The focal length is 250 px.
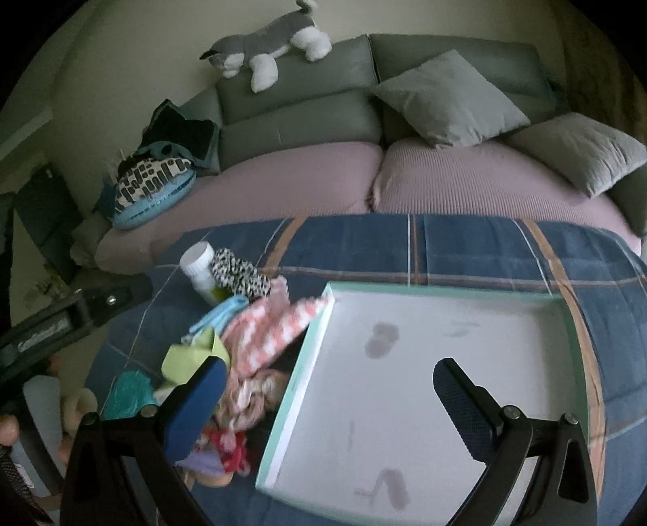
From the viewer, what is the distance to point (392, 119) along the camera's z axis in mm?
753

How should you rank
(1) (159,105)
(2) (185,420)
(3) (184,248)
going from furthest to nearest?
(1) (159,105), (3) (184,248), (2) (185,420)

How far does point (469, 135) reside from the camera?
0.534 metres

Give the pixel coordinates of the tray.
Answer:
[404,389]

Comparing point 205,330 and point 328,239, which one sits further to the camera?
point 328,239

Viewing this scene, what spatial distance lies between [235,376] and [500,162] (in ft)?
2.315

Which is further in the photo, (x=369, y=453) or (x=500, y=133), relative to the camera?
(x=500, y=133)

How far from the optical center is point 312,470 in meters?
0.177

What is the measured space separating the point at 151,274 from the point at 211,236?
17.0 cm

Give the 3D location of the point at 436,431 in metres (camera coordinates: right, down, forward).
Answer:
(0.095, 0.127, 0.175)

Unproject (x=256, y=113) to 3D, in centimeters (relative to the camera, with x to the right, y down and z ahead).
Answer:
(-32.2, -78.2, 89.8)

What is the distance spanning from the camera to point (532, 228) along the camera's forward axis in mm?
307

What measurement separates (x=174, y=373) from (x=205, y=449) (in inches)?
2.90

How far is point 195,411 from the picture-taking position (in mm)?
73

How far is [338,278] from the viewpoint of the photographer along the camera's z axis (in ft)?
1.072

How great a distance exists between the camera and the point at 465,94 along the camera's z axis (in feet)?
1.613

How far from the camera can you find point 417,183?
476 millimetres

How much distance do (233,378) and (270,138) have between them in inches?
38.61
